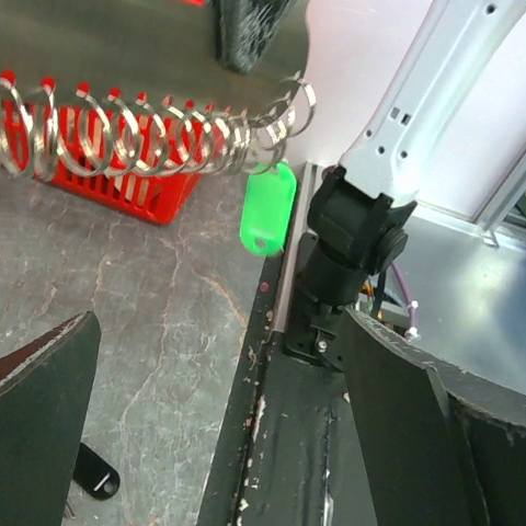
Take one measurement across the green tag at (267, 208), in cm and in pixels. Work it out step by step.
Physical size ≈ 2.2 cm
Edges: (243, 203), (290, 213)
Size in the image = √((290 - 243)² + (213 - 203)²) = 48 px
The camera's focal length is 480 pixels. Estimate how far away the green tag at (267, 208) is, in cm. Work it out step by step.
Distance = focal length × physical size / size in the image = 480 × 2.2 / 48 = 22.0 cm
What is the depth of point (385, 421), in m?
0.11
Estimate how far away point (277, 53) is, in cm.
16.5
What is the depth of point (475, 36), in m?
0.32
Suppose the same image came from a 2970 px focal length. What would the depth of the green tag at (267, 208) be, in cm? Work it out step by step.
Distance = focal length × physical size / size in the image = 2970 × 2.2 / 48 = 136.1 cm
